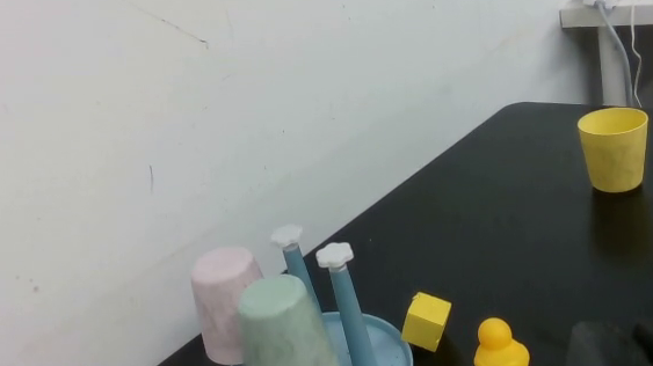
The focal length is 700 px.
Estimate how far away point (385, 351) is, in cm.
67.3
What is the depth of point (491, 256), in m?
0.798
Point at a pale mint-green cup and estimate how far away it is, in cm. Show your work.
Position in the image: (287, 338)
Endpoints: (243, 355), (324, 327)
Size in pixels = √((324 - 243)² + (355 - 327)²) = 86 px
True size ≈ 6.6 cm
Distance from the camera = focal length × true size / size in pixels = 700 × 6.6 / 86 = 53.7 cm
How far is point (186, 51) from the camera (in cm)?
73.6
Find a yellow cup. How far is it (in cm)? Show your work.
Position in the image: (611, 147)
Endpoints: (612, 108), (612, 192)
Size in pixels = 192 - 108 = 84 px
True size ≈ 10.9 cm
Distance from the camera = focal length × true size / size in pixels = 700 × 10.9 / 84 = 90.8 cm
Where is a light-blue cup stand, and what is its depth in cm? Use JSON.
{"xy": [378, 346], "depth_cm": 68.1}
